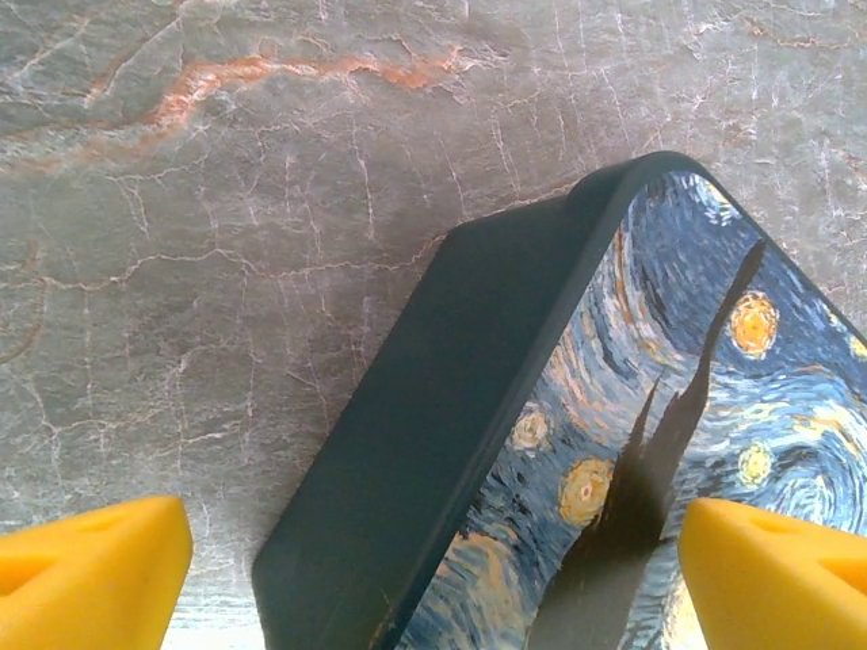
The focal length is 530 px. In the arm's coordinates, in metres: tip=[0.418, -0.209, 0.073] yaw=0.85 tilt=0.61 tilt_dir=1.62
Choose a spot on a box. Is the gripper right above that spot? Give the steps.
Box: at (447, 408)
Where the gripper would land: (433, 523)
Gap right in the picture ≈ 0.003 m
Gap up in the picture ≈ 0.020 m
Picture right, in the arm's axes = (cos(yaw), sin(yaw)) = (cos(0.85), sin(0.85)) = (0.660, 0.751)
Picture up, in the arm's axes = (-sin(yaw), cos(yaw)) = (-0.751, 0.660)
Move = gap right × picture right + gap up × picture up = 0.003 × (0.660, 0.751) + 0.020 × (-0.751, 0.660) = (-0.013, 0.015) m
Target = tip + move = (0.418, -0.209) + (-0.013, 0.015) = (0.405, -0.194) m
Length of the move = √((-0.013)² + 0.015²) = 0.01985 m
Lined up (within 0.02 m)? 0.01985 < 0.02, so yes
